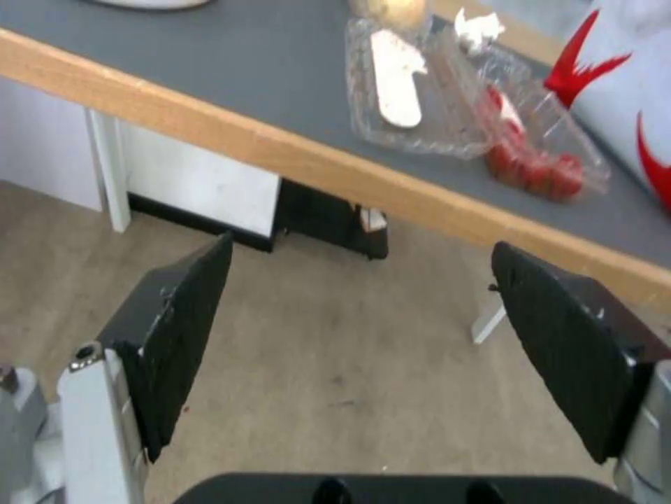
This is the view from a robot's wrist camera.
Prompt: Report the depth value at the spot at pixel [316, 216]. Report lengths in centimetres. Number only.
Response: 134.5

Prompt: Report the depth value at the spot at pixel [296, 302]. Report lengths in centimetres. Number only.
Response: 114.9

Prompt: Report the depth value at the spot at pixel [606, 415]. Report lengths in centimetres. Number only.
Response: 7.8

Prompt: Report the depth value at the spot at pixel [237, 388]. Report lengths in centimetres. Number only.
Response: 92.6

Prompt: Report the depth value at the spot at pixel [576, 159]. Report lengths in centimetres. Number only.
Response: 27.8

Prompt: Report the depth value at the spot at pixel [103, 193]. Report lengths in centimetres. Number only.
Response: 113.4

